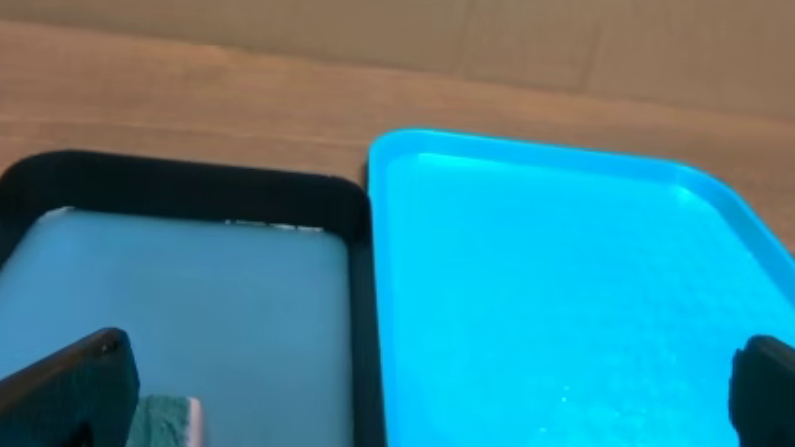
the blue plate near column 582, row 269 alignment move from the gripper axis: right: 9 centimetres / down: 18 centimetres
